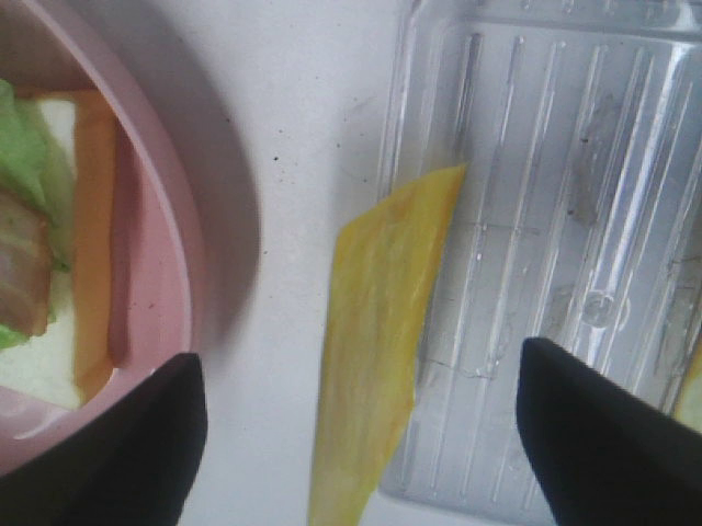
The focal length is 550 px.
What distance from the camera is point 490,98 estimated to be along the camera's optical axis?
16.2cm

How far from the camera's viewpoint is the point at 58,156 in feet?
0.536

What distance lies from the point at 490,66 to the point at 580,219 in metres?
0.054

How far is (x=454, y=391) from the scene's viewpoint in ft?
0.648

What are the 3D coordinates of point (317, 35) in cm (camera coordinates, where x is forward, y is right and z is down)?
(16.5, -1.0, -6.2)

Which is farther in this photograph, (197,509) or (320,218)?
(197,509)

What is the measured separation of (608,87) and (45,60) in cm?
17.0

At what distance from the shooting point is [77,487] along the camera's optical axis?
7.1 cm

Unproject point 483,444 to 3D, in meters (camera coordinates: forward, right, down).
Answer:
(0.202, 0.048, 0.074)

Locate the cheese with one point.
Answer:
(384,330)

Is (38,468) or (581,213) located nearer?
(38,468)

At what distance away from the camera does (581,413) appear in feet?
0.300

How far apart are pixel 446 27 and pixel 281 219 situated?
80mm

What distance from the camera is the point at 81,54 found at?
142 mm

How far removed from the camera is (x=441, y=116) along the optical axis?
16.6cm

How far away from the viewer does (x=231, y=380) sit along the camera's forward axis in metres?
0.215

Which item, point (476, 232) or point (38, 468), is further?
point (476, 232)

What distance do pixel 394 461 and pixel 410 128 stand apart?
128 mm
